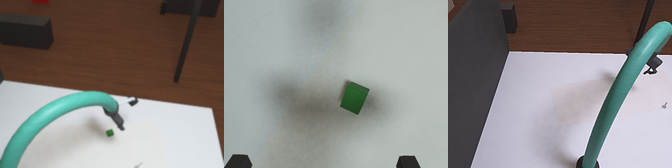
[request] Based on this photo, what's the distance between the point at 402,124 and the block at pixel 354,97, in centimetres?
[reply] 7.8 centimeters.
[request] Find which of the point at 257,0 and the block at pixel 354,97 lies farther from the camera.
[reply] The point at 257,0.
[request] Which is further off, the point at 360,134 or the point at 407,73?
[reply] The point at 360,134.
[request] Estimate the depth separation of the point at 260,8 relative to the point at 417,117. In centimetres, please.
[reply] 4.1 centimeters.
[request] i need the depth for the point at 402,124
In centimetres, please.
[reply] 22.5 centimeters.
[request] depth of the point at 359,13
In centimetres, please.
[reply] 21.0 centimeters.
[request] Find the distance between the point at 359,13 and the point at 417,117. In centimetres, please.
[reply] 15.4 centimeters.
